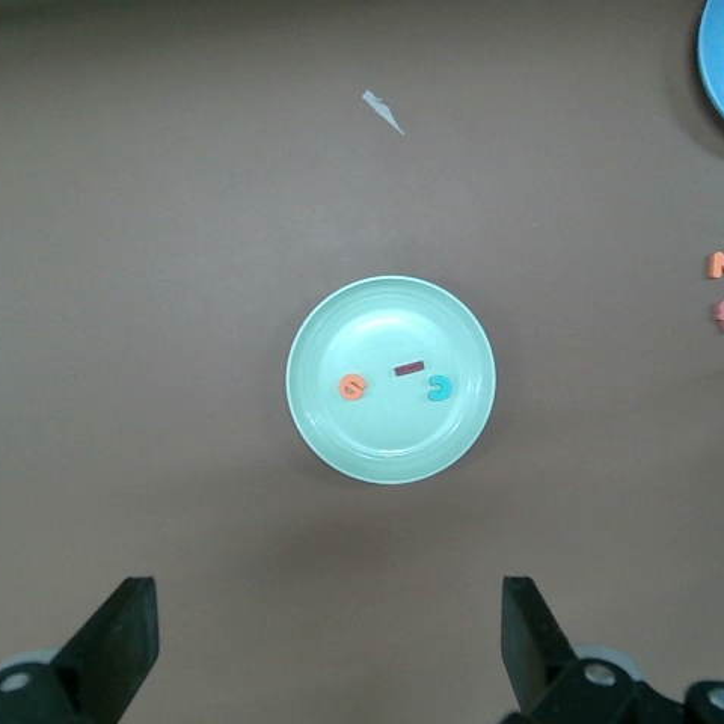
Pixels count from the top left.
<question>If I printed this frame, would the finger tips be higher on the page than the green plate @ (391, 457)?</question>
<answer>No.</answer>
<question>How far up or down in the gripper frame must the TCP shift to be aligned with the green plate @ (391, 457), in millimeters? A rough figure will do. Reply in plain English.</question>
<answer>For the arm to point straight at the green plate @ (391, 457), its up/down shift in the gripper's own frame is 61 mm down.</answer>
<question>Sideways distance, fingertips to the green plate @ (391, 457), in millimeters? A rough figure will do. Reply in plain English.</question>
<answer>For the fingers to line up with the green plate, the hand should shift 32 mm right.</answer>
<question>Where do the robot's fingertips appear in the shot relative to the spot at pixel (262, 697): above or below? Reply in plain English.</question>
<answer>In the shot, the robot's fingertips are above the spot at pixel (262, 697).</answer>
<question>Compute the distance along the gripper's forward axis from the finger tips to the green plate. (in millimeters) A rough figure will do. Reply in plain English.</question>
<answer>Moving straight along its axis, the tool tip reaches the level of the green plate after 406 mm.</answer>
